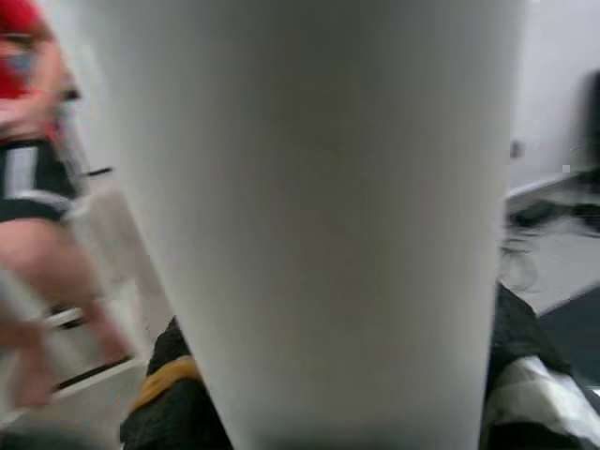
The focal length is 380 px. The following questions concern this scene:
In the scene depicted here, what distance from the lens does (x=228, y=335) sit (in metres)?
0.052

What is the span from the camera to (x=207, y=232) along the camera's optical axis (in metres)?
0.045

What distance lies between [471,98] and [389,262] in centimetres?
2.1

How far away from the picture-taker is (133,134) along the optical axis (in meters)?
0.044

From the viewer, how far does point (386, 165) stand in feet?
0.137

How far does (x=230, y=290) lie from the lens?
0.158 feet

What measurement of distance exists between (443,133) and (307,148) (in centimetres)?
1.6

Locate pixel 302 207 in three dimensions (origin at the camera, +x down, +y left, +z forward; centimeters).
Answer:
(-0.1, 0.0, 4.2)

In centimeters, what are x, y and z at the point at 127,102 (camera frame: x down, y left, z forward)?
(-1.3, 1.9, 4.2)

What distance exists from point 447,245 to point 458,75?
0.020 m

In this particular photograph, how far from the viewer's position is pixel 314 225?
1.69 inches

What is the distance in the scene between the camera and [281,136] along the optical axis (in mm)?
40

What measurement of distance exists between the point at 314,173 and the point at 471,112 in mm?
19

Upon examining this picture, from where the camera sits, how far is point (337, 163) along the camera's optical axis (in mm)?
41

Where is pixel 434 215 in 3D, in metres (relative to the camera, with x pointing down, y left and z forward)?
(-0.001, -0.016, 0.045)

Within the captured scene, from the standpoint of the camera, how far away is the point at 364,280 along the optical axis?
0.046 metres
